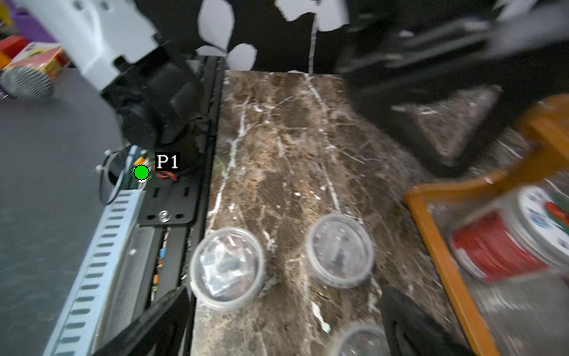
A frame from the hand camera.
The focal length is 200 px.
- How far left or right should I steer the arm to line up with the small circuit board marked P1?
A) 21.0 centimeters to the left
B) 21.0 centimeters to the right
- A
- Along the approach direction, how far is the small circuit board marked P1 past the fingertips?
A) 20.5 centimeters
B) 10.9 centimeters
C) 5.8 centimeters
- A
